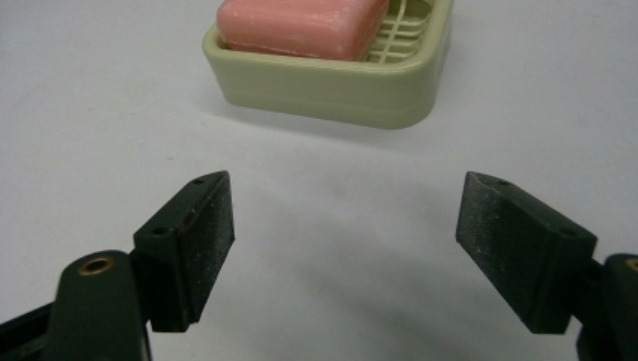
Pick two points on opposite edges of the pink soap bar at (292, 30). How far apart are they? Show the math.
Actual size ~ 7.8 cm
Edge pixels: (220, 30), (376, 30)
Size in the image = 376 - 220 = 156 px
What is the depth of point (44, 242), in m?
0.16
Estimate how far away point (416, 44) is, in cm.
16.5
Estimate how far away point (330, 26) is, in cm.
14.3
